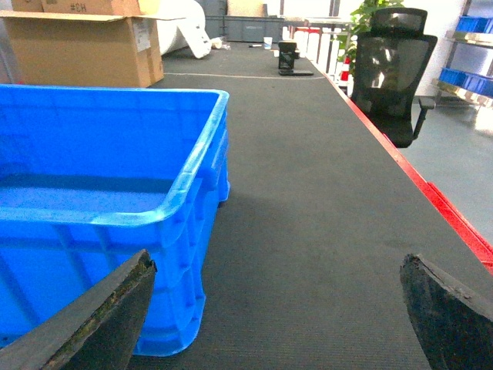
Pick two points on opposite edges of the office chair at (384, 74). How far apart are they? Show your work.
Physical span ≈ 41.3 cm
Edges: (354, 69), (420, 80)
Span in pixels = √((420 - 354)² + (80 - 69)²) = 67 px
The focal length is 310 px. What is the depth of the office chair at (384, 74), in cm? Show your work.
Depth = focal length · physical span / span in pixels = 310 · 41.3 / 67 = 191.1 cm
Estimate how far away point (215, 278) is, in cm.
37.8
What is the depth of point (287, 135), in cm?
81.5
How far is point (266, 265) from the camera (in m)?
0.399
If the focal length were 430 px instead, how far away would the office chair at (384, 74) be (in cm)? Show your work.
Depth = focal length · physical span / span in pixels = 430 · 41.3 / 67 = 265.1 cm
